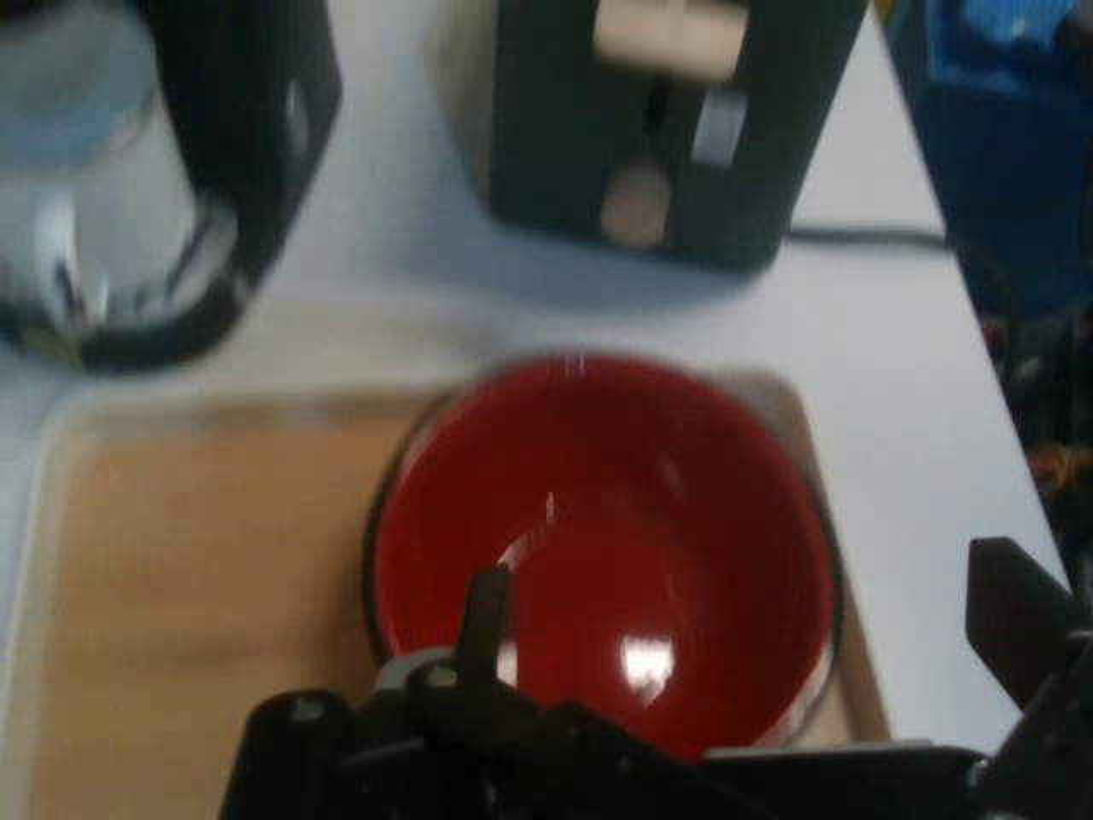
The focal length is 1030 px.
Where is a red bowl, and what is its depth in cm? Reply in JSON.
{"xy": [654, 525], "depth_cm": 39.3}
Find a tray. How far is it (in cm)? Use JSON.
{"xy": [192, 579], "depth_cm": 37.9}
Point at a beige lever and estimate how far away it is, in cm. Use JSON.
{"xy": [692, 41], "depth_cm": 33.8}
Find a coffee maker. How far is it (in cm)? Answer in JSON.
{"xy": [164, 123], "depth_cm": 38.9}
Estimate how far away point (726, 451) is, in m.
0.370
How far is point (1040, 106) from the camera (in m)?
0.931
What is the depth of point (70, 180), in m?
0.356
